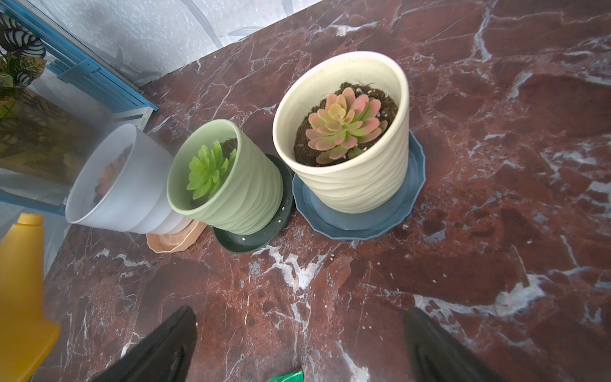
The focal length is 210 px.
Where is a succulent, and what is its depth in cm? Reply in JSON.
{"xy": [347, 125], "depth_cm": 16.9}
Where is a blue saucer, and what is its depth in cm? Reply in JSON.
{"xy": [340, 226], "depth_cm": 22.6}
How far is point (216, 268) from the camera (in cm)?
28.4
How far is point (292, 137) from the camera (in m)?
0.202
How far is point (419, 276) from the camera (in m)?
0.184
